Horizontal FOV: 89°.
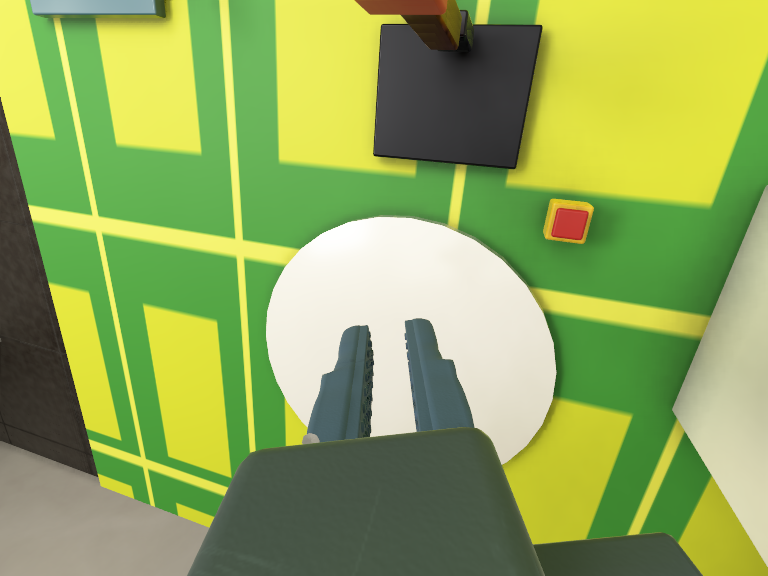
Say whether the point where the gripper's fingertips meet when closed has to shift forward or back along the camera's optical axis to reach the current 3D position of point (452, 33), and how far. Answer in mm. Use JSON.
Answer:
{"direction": "forward", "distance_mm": 38}

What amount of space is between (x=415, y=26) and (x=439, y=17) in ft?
0.060

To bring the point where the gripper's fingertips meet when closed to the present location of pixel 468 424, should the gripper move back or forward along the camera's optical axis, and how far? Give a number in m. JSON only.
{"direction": "back", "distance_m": 0.071}

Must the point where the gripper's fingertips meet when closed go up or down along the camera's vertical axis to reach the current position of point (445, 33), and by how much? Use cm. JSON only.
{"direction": "up", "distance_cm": 15.0}

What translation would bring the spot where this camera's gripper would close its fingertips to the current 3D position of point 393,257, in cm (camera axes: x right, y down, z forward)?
(0.6, -4.8, 16.1)

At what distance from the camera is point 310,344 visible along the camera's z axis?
15.02 inches

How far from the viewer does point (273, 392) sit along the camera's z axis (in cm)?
44.3

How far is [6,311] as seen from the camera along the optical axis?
1829mm

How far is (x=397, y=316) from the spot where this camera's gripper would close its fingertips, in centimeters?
17.5

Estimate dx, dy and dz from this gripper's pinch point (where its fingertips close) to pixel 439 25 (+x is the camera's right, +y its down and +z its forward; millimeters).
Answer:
(24, -145, 15)

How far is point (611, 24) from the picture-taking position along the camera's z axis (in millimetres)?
250

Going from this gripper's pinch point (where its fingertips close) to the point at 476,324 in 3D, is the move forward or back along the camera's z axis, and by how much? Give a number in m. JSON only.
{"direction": "forward", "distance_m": 0.157}

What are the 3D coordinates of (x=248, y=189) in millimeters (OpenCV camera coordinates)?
(-127, -92, 366)

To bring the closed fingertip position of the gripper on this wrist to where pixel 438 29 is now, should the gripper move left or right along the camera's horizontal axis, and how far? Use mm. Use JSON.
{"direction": "right", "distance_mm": 24}

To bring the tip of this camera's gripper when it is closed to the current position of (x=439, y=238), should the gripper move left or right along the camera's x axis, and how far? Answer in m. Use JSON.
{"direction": "right", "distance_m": 0.043}

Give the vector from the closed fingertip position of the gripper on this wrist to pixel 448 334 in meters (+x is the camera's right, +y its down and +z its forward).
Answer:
(0.053, 0.017, 0.167)

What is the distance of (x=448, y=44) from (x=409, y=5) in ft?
0.286

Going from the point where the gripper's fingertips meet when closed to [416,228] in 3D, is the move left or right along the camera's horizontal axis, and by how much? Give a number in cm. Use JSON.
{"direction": "right", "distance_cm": 2.5}

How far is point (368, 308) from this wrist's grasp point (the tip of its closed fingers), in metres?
0.182

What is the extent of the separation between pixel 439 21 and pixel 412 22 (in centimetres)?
1.3
